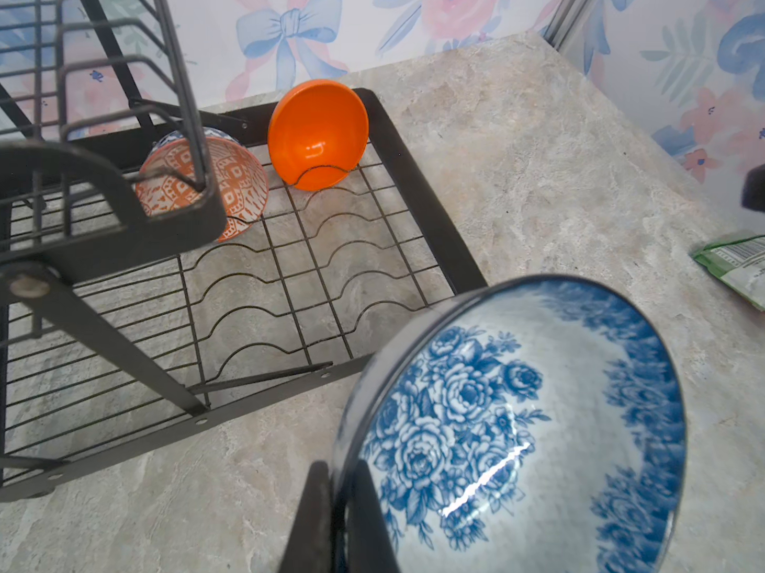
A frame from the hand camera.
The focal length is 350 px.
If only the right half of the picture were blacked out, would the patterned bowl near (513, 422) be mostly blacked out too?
yes
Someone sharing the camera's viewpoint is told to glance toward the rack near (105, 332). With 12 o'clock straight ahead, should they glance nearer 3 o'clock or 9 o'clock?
9 o'clock
